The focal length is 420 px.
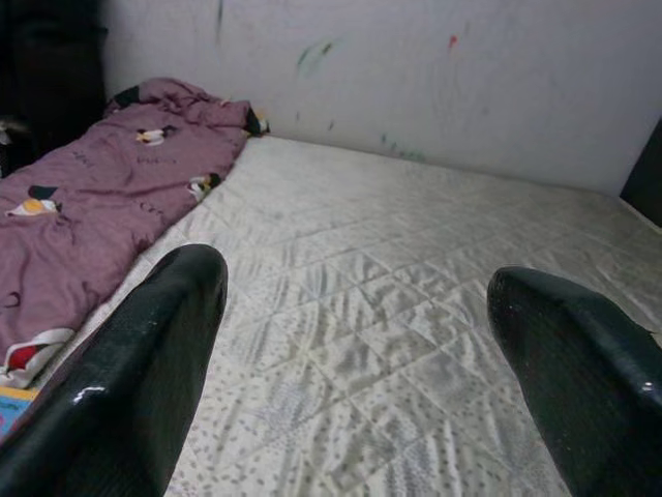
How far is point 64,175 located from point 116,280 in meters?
0.39

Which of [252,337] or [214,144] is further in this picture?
[214,144]

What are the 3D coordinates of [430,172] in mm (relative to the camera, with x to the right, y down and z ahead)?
(313, -248, 1347)

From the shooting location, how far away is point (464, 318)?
738 millimetres

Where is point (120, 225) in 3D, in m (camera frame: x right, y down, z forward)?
(-0.395, -0.045, 0.774)

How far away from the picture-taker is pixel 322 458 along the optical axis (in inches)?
18.89

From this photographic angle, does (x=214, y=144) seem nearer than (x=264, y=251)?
No

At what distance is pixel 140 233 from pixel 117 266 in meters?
0.10

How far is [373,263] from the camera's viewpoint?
33.21 inches

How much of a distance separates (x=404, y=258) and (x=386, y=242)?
6.4 centimetres

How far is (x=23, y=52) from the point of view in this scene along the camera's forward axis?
3.398 feet

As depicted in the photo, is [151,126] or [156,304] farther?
[151,126]

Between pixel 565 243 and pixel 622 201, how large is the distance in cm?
50.1

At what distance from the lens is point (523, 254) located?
976mm

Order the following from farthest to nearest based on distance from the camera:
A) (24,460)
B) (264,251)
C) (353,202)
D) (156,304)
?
(353,202) > (264,251) > (156,304) > (24,460)

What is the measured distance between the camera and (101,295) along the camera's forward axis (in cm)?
64.1

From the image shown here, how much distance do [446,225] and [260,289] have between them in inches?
20.99

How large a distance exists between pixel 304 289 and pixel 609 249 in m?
0.83

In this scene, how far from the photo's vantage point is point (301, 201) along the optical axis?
103.3cm

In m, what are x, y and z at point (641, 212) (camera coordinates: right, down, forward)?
(0.958, -0.114, 1.289)

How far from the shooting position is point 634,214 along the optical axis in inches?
50.57

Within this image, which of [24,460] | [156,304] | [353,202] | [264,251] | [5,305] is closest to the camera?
[24,460]

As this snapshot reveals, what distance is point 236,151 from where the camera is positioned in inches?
47.34
